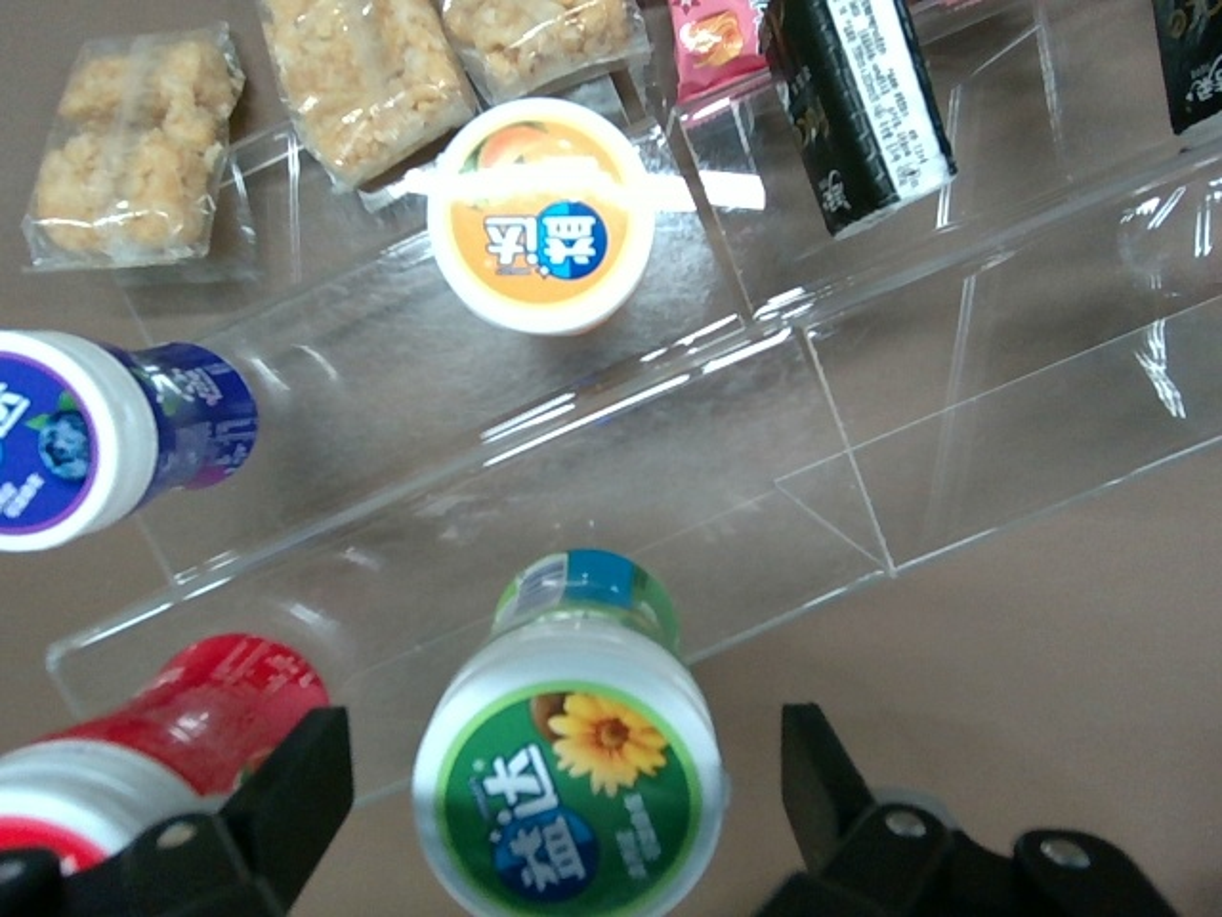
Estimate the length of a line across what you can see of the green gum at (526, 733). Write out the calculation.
Real size ≈ 5.0 cm
Edge pixels: (424, 733), (716, 733)
Size in pixels = 716 - 424 = 292 px
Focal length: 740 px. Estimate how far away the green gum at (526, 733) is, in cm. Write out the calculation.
Depth = focal length * real size / size in pixels = 740 * 5.0 / 292 = 12.7 cm
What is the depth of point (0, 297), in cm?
34.1
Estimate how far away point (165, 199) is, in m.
0.28
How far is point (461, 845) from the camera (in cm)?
12.5
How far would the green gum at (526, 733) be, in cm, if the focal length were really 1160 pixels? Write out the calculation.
Depth = focal length * real size / size in pixels = 1160 * 5.0 / 292 = 19.9 cm
